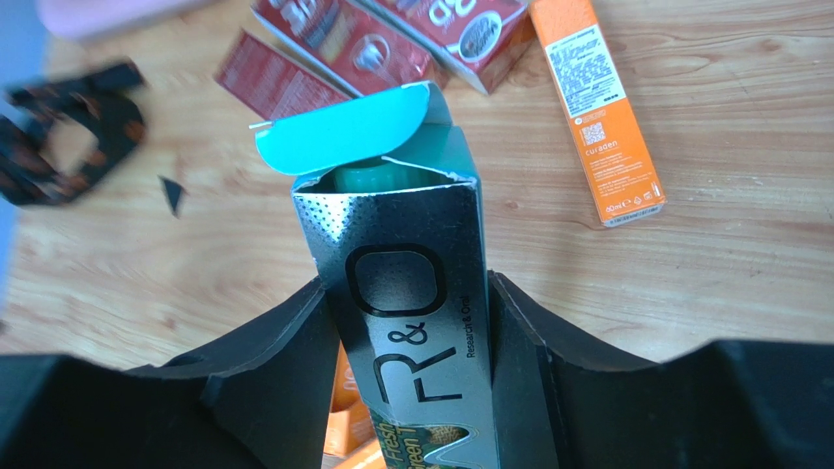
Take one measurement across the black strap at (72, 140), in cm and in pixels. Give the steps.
Real size ≈ 13.2 cm
Edge pixels: (58, 82), (84, 191)
Size in pixels = √((84 − 58)² + (191 − 82)²) = 112 px
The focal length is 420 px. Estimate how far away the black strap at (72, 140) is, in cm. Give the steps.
Depth = focal length × real size ÷ size in pixels = 420 × 13.2 ÷ 112 = 49.5 cm
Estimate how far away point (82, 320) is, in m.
0.51
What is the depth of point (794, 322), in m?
0.24
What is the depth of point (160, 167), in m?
0.48
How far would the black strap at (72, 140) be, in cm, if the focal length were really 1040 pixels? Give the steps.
Depth = focal length × real size ÷ size in pixels = 1040 × 13.2 ÷ 112 = 122.6 cm
